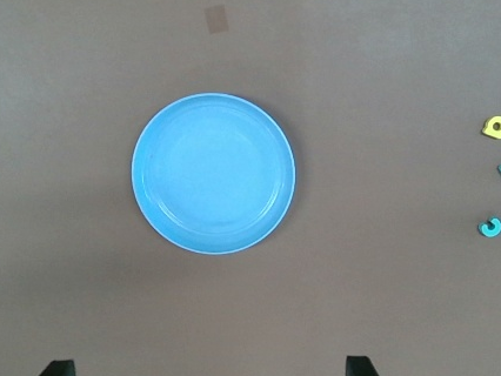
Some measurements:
[request] Set the gripper width for the blue plate: how wide is it, in millimeters? Number only.
[reply] 196
